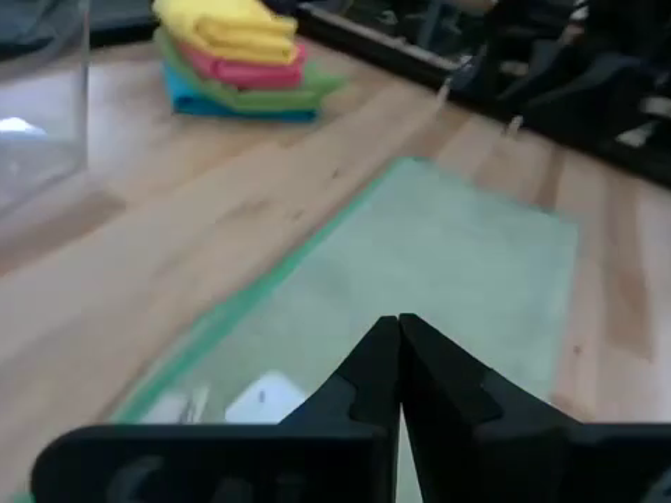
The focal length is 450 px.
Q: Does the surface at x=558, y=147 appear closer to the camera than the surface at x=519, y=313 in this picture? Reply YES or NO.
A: NO
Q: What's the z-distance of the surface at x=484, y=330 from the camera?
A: Approximately 28.9 cm
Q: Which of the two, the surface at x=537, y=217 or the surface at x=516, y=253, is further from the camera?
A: The surface at x=537, y=217
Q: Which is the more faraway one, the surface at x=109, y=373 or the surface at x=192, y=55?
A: The surface at x=192, y=55
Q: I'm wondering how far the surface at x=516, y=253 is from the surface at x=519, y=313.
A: Approximately 7.5 cm
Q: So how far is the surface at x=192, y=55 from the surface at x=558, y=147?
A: Approximately 46.9 cm
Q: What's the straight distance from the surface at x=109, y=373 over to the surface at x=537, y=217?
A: Approximately 37.9 cm
